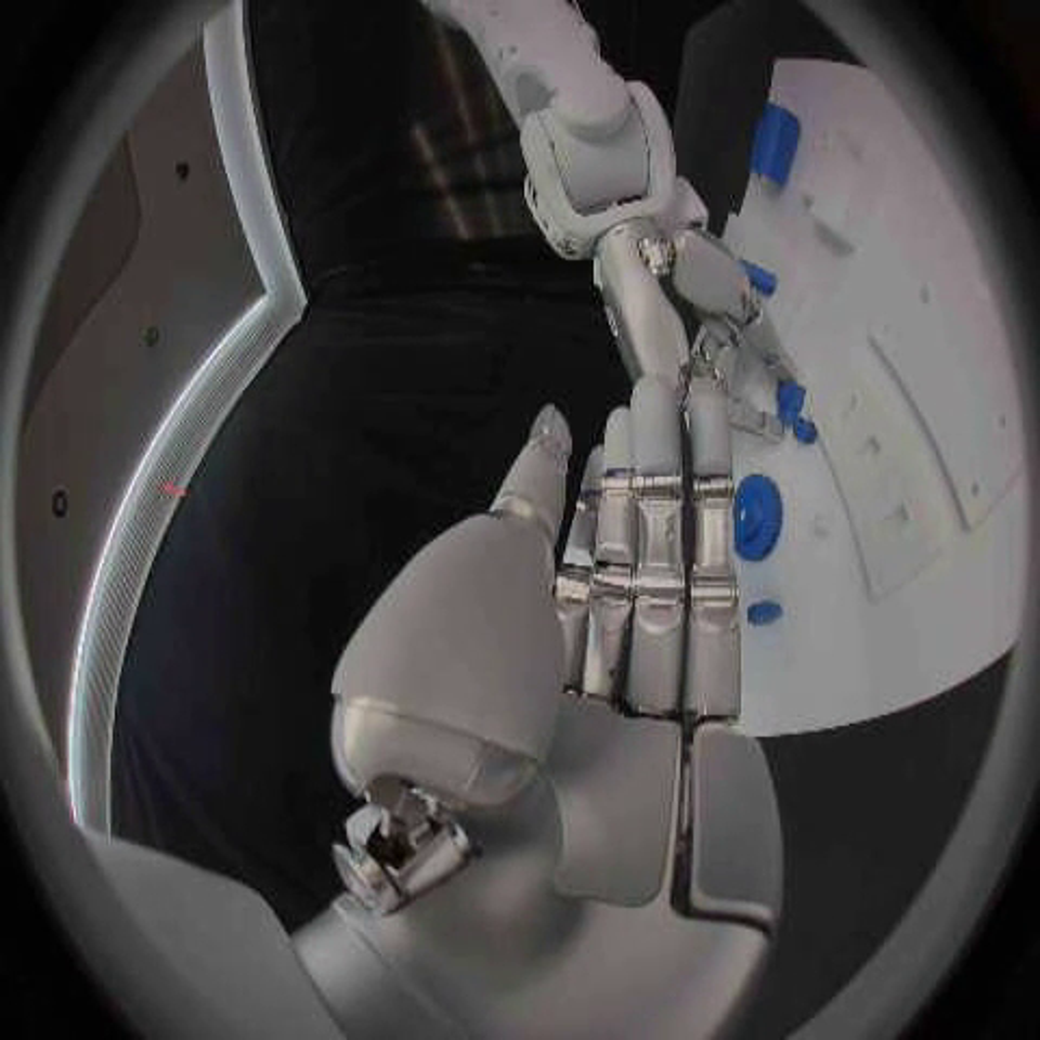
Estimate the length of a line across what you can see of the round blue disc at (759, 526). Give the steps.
Physical span ≈ 6.0 cm
Edges: (759, 475), (759, 560)
Apparent span = 560 − 475 = 85 px
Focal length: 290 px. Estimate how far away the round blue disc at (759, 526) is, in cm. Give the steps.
Distance = focal length × physical span / apparent span = 290 × 6.0 / 85 = 20.5 cm
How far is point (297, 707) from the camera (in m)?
0.56
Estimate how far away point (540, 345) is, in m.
1.10
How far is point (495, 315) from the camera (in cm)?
123.0
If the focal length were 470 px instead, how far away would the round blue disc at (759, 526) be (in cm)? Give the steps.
Distance = focal length × physical span / apparent span = 470 × 6.0 / 85 = 33.2 cm
